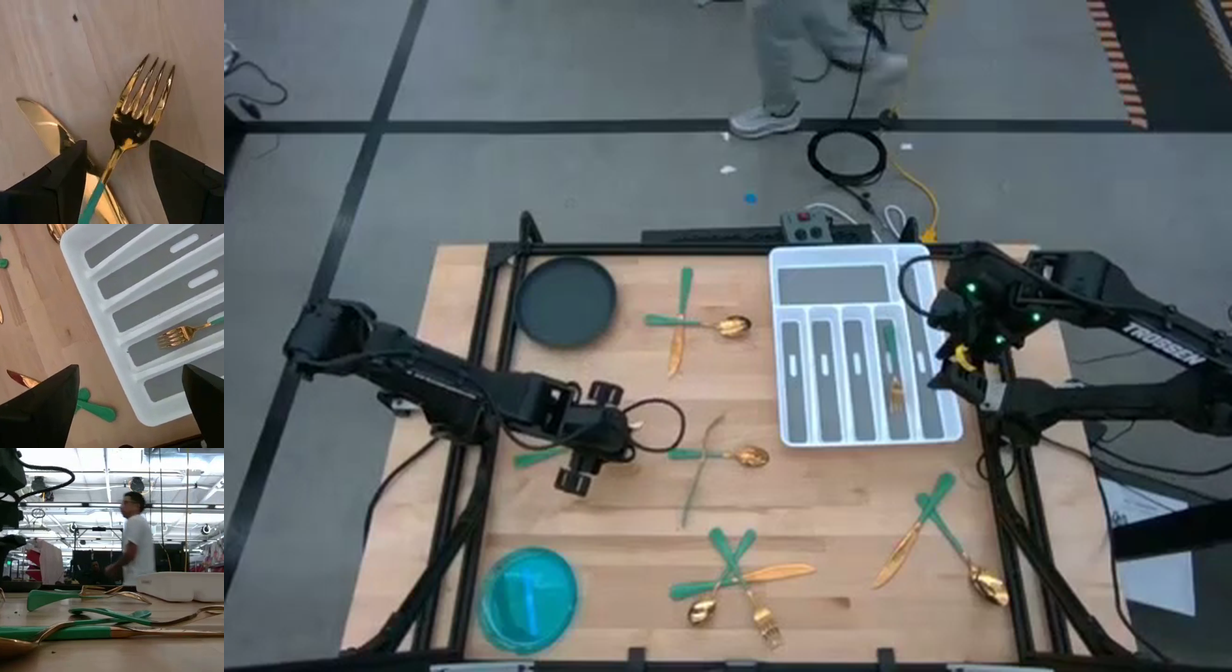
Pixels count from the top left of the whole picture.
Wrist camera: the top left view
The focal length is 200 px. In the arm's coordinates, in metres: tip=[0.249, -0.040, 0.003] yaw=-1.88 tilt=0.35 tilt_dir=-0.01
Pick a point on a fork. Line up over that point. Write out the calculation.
Fork: pixel (130, 129)
Spot straight below the gripper: (122, 147)
Error right in the image ≈ 0.005 m
Error up in the image ≈ 0.010 m
Image right, in the arm's axes = (cos(yaw), sin(yaw)) = (cos(-1.88), sin(-1.88)) = (-0.304, -0.953)
Image up, in the arm's axes = (-sin(yaw), cos(yaw)) = (0.953, -0.304)
Move = error right × image right + error up × image up = 0.005 × (-0.304, -0.953) + 0.010 × (0.953, -0.304) = (0.008, -0.008) m
Goal = tip + move = (0.249, -0.040) + (0.008, -0.008) = (0.257, -0.048) m
Distance to move = √(0.008² + (-0.008)²) = 0.011 m
Lined up before moving (within 0.02 m)? 0.011 < 0.02, so yes
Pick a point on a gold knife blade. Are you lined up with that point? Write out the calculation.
Gold knife blade: pixel (45, 122)
Spot straight below the gripper: (122, 147)
Error right in the image ≈ -0.048 m
Error up in the image ≈ 0.014 m
Image right, in the arm's axes = (cos(yaw), sin(yaw)) = (cos(-1.88), sin(-1.88)) = (-0.304, -0.953)
Image up, in the arm's axes = (-sin(yaw), cos(yaw)) = (0.953, -0.304)
Move = error right × image right + error up × image up = -0.048 × (-0.304, -0.953) + 0.014 × (0.953, -0.304) = (0.028, 0.041) m
Goal = tip + move = (0.249, -0.040) + (0.028, 0.041) = (0.277, 0.001) m
Distance to move = √(0.028² + 0.041²) = 0.050 m
Lined up (within 0.02 m)? 0.050 ≥ 0.02, so no
